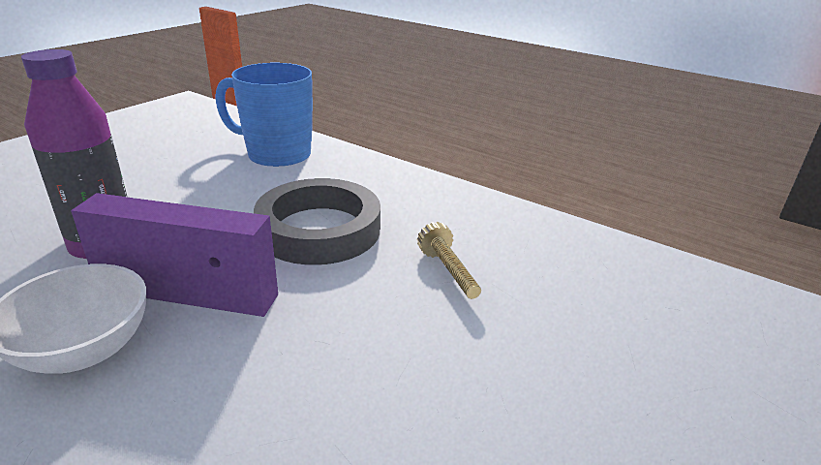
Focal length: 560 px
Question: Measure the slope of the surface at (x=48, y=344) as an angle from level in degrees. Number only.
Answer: 1

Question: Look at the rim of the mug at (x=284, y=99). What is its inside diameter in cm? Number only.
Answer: 7.7

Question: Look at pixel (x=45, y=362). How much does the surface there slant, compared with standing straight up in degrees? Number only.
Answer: 15

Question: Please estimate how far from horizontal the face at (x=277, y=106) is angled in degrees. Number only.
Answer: 88

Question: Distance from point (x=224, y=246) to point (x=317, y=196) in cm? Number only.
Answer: 16.0

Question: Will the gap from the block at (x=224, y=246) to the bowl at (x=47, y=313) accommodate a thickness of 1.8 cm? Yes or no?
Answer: No

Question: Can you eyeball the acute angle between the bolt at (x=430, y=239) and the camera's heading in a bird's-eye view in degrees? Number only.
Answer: 21

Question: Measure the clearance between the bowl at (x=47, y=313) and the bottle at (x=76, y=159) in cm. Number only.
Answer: 6.1

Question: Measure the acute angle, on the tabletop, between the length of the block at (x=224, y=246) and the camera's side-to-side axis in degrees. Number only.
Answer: 11

